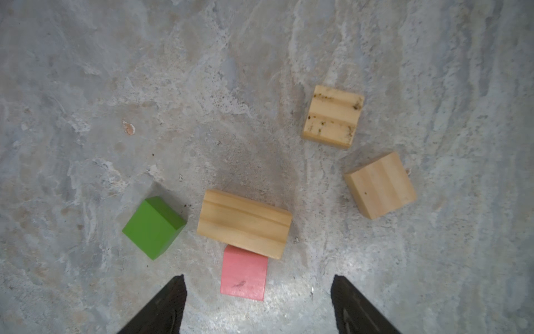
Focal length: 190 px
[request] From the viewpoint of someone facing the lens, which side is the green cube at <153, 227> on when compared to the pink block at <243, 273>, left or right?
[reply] right
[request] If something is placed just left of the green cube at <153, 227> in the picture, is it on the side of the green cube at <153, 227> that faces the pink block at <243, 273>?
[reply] no
